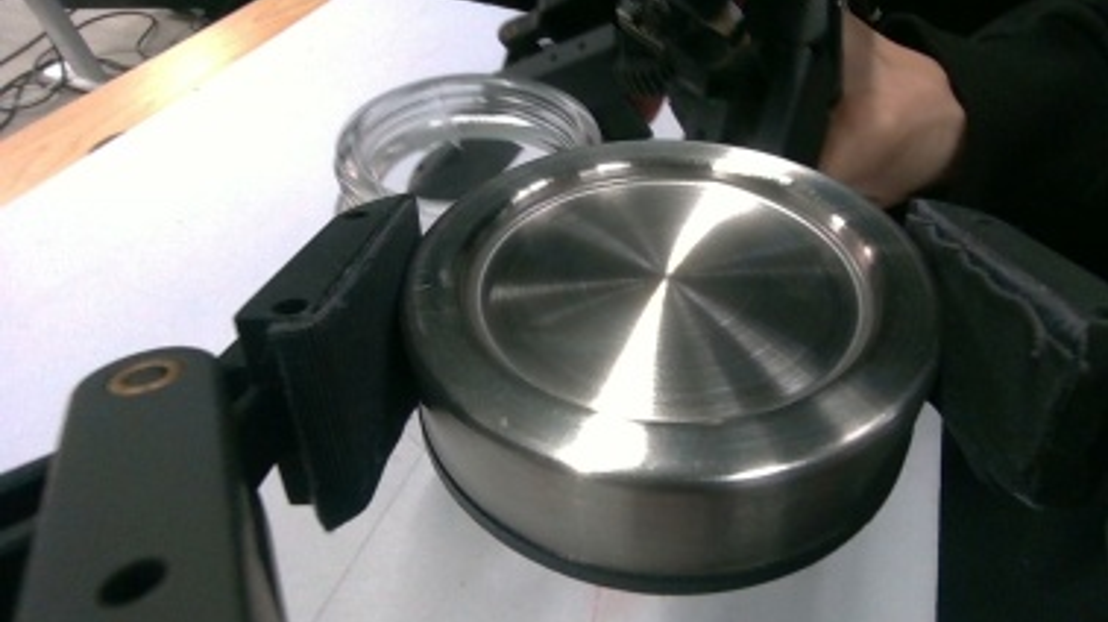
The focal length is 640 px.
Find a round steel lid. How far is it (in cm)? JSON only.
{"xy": [669, 330], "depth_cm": 8.5}
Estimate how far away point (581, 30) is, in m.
0.200
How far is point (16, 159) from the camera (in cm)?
40.3
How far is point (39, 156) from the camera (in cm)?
40.6
